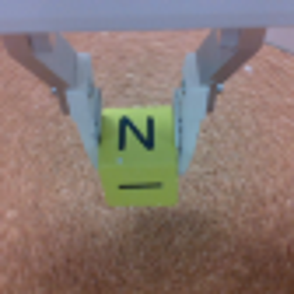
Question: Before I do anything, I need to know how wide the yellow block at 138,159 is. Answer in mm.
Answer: 35mm

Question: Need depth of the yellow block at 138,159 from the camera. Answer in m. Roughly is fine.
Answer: 0.16m

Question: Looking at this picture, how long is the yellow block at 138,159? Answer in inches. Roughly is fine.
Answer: 2in

